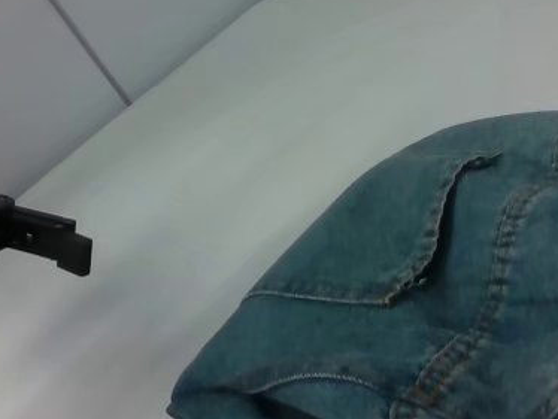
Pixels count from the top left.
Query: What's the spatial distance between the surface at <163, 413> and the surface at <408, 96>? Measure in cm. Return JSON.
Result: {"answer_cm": 27.5}
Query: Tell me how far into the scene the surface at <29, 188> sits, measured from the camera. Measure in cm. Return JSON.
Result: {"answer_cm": 91.0}
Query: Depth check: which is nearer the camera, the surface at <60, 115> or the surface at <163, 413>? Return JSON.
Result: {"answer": "surface at <163, 413>"}
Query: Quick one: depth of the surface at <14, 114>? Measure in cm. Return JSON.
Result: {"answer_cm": 87.7}
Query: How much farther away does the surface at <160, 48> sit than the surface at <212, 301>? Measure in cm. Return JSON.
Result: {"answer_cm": 38.5}
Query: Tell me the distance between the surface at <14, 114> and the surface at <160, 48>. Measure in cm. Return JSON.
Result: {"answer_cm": 16.8}
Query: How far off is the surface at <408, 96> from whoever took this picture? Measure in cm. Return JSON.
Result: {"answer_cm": 62.6}
